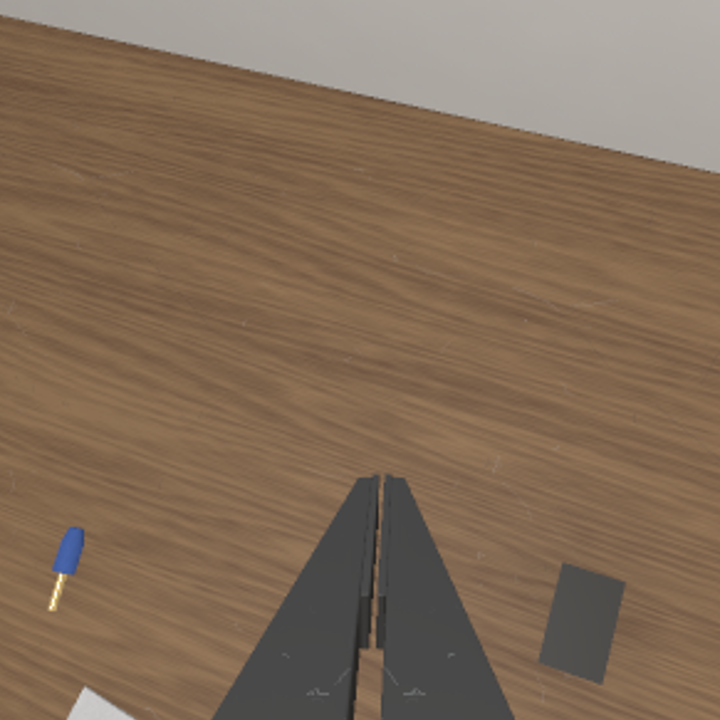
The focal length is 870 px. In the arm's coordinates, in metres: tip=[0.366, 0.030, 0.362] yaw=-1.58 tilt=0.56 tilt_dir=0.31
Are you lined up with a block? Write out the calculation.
Block: pixel (582, 622)
Spot straight below the gripper: (506, 544)
Offset right in the picture: about 0.033 m
Offset up in the picture: about -0.032 m
Picture right, in the arm's axes = (cos(yaw), sin(yaw)) = (cos(-1.58), sin(-1.58)) = (-0.009, -1.000)
Picture up, in the arm's axes = (-sin(yaw), cos(yaw)) = (1.000, -0.009)
Move = offset right * picture right + offset up * picture up = 0.033 * (-0.009, -1.000) + (-0.032) * (1.000, -0.009) = (-0.032, -0.033) m
Goal = tip + move = (0.366, 0.030) + (-0.032, -0.033) = (0.334, -0.003) m
Length of the move = sqrt((-0.032)^2 + (-0.033)^2) = 0.046 m
Lined up (within 0.02 m)? 0.046 >= 0.02, so no
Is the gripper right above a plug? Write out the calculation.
Plug: pixel (65, 562)
Spot straight below the gripper: (506, 544)
Offset right in the picture: about -0.214 m
Offset up in the picture: about -0.008 m
Picture right, in the arm's axes = (cos(yaw), sin(yaw)) = (cos(-1.58), sin(-1.58)) = (-0.009, -1.000)
Picture up, in the arm's axes = (-sin(yaw), cos(yaw)) = (1.000, -0.009)
Move = offset right * picture right + offset up * picture up = -0.214 * (-0.009, -1.000) + (-0.008) * (1.000, -0.009) = (-0.006, 0.214) m
Goal = tip + move = (0.366, 0.030) + (-0.006, 0.214) = (0.360, 0.244) m
Length of the move = sqrt((-0.006)^2 + 0.214^2) = 0.214 m
Lined up (within 0.02 m)? 0.214 >= 0.02, so no
